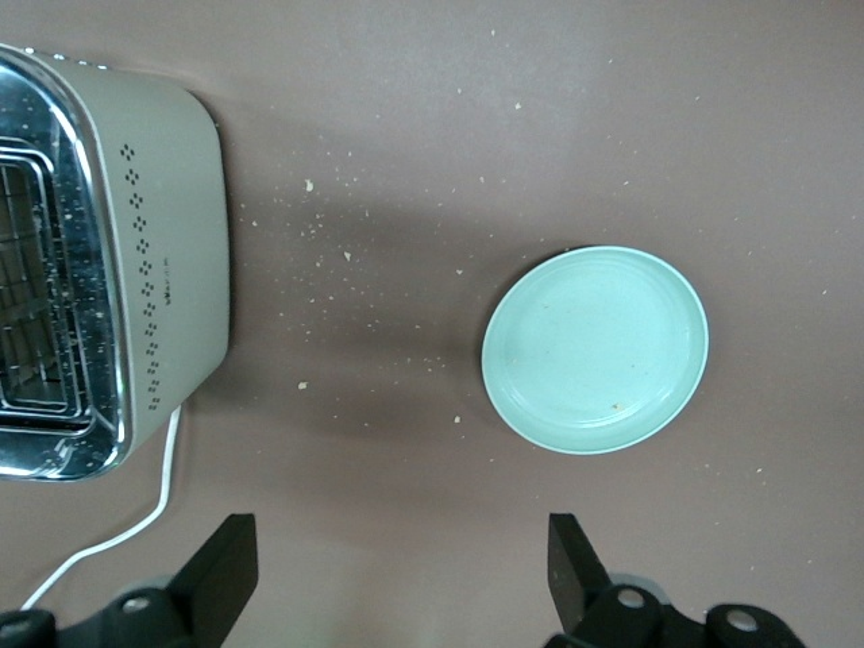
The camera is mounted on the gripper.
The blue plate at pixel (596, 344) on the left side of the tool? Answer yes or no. no
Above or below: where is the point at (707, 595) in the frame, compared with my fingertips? below
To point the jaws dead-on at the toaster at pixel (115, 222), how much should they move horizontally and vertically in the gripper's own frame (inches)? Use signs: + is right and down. (-6.4, -4.3)
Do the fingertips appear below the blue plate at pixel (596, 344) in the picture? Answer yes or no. yes
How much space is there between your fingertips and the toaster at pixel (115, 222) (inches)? 9.2
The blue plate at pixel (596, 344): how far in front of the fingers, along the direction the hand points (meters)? 0.319
